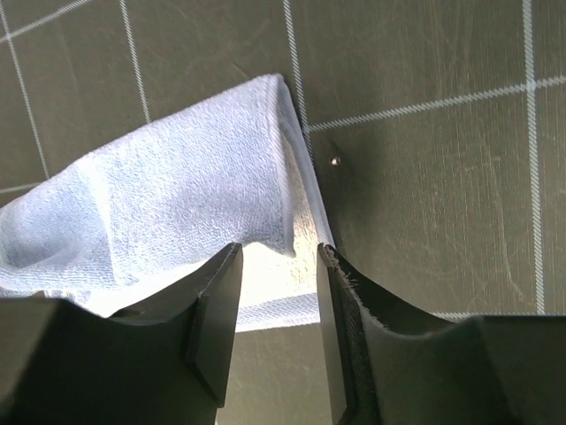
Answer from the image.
Along the camera's viewing axis, point (120, 128) is 234 mm out.
In this image, the depth of point (174, 112) is roughly 216 mm.
In this image, the depth of point (164, 60) is roughly 211 mm.
Point (131, 273) and point (120, 128) sit about 102 mm from each other.
Of the pair point (131, 273) and point (346, 267), the one farther out is point (131, 273).
The real-world distance between point (346, 267) and point (462, 92) is approximately 107 mm.
Looking through the camera, point (214, 187) is about 179 mm away.
